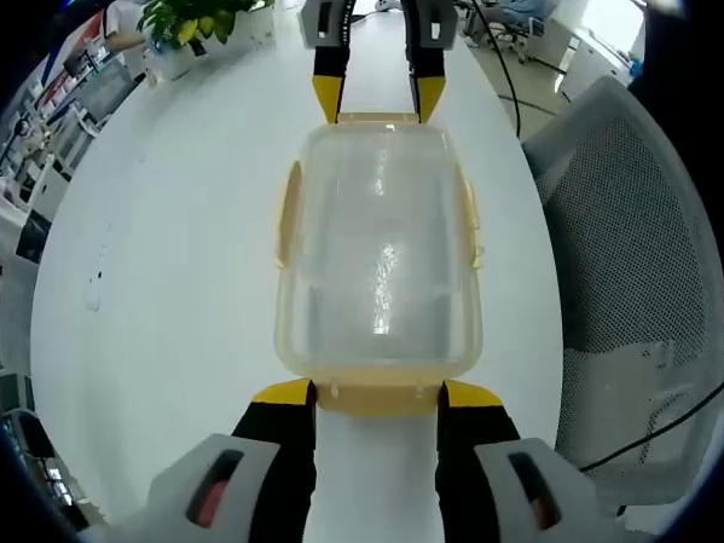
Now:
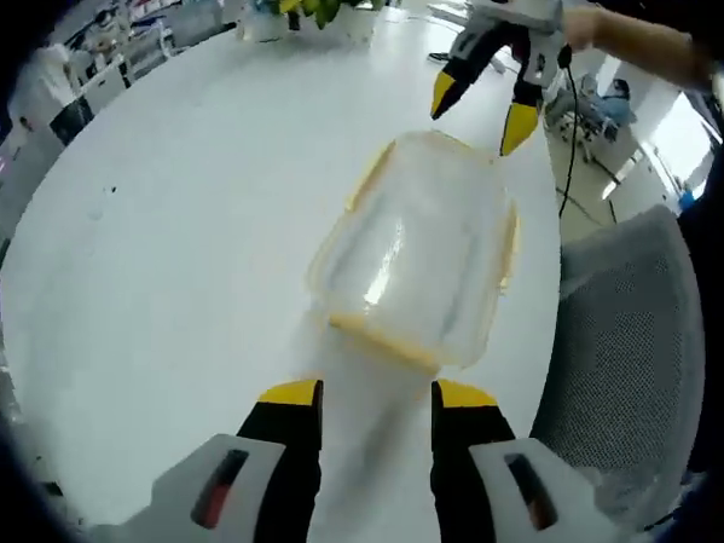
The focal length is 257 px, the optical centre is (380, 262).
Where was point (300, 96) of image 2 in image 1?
[227, 111]
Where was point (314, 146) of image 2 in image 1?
[258, 149]
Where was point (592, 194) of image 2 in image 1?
[541, 90]
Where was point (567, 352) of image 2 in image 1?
[566, 241]
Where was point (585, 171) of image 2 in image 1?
[524, 71]
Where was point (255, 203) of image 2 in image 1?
[227, 222]
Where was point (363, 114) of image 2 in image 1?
[290, 102]
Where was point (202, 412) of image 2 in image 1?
hidden
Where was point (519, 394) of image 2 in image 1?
[534, 295]
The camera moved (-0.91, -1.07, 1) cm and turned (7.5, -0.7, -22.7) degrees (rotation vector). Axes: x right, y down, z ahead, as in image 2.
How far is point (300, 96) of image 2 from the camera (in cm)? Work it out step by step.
Same point in image 1: (227, 111)
Lens distortion: too large to triangulate
Depth by eye ~ 32.4 cm
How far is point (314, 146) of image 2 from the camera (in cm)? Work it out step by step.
Same point in image 1: (258, 149)
Lens distortion: too large to triangulate
Depth by eye ~ 27.3 cm
